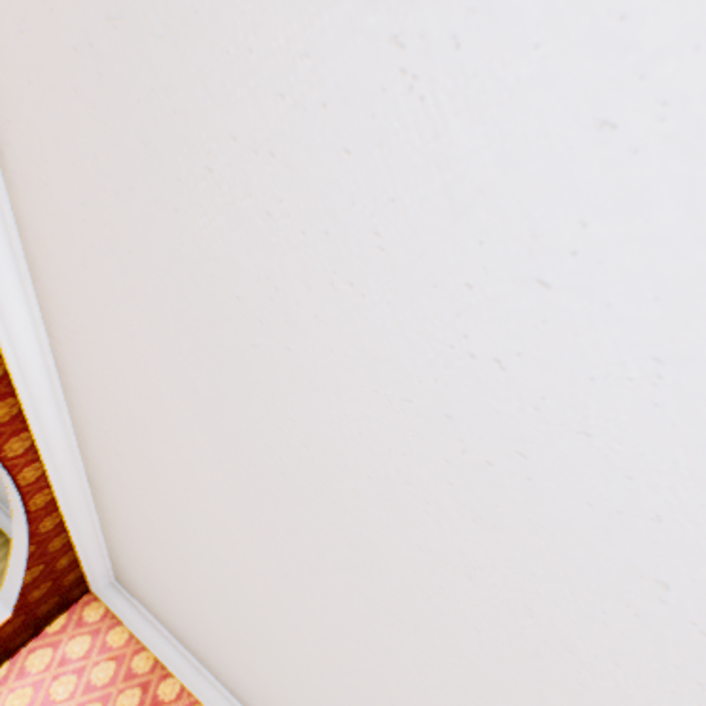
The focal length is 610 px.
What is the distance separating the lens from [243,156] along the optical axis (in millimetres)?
1661

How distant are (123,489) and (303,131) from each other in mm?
3142

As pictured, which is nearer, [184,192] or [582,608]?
[582,608]

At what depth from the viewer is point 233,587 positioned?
356 cm

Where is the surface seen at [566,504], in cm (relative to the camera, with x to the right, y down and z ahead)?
(54, 40, 157)

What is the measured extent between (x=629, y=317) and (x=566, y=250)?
177 mm

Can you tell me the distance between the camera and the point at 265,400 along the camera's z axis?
2212 mm

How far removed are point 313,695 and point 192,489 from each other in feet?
5.63

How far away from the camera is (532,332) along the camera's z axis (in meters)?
1.39

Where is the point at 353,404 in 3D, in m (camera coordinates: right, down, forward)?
(-0.01, 0.17, 1.91)

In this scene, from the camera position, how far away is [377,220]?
150 cm

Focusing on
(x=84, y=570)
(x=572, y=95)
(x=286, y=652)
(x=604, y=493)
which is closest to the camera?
(x=572, y=95)

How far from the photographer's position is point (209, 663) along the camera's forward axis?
200 inches

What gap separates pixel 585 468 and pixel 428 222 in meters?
0.69

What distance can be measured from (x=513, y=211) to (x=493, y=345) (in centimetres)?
33

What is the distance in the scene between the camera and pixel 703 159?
3.44ft

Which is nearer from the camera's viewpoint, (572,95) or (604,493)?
(572,95)

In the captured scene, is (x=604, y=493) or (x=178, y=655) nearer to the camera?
(x=604, y=493)

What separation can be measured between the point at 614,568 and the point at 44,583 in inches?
194

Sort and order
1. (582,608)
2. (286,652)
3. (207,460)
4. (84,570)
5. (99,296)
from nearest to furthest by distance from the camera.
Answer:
(582,608), (99,296), (207,460), (286,652), (84,570)

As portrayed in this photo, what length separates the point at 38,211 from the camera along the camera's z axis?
2554 mm

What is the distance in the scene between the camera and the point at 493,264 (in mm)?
1366

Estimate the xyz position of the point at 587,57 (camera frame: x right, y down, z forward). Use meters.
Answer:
(0.37, -0.47, 1.08)
